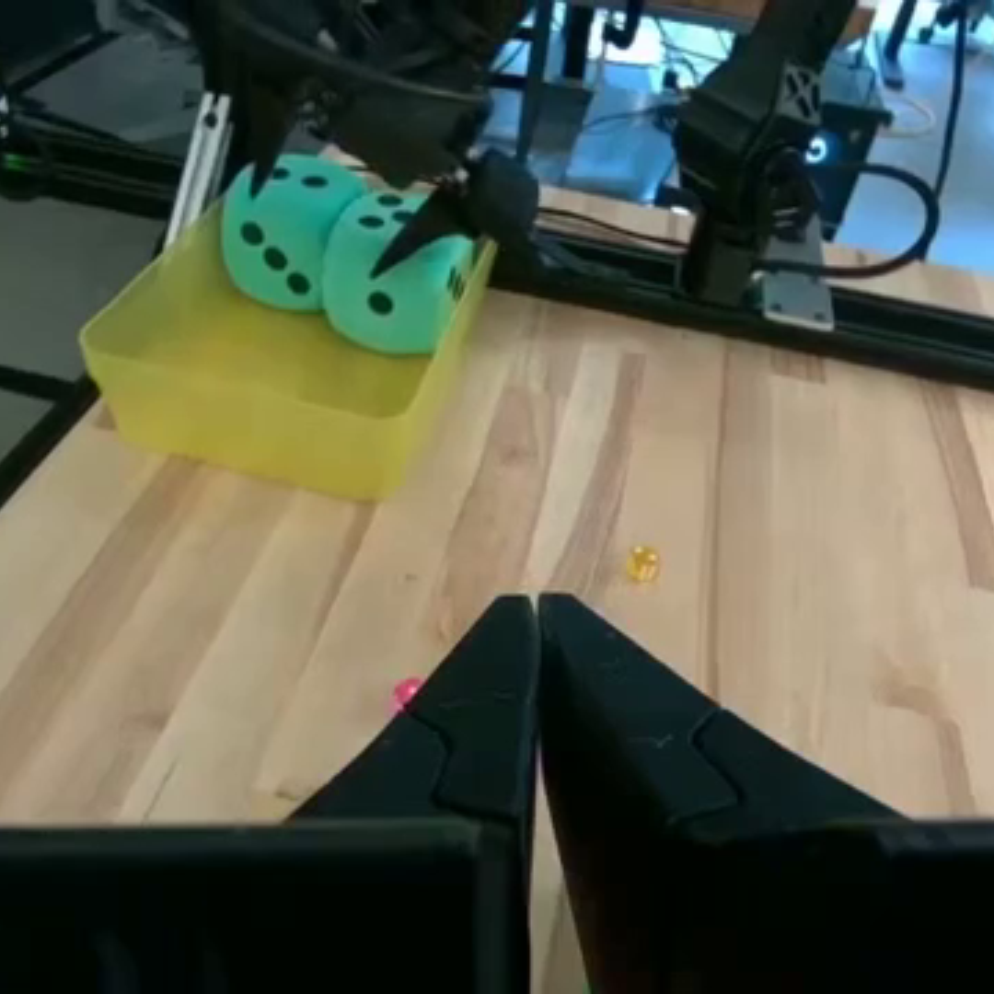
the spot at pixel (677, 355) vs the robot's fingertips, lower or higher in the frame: Higher.
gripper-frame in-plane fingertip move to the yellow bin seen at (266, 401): Left 115 mm, down 63 mm.
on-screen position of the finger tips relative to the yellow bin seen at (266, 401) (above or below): Below.
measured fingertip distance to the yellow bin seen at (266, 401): 379 mm.
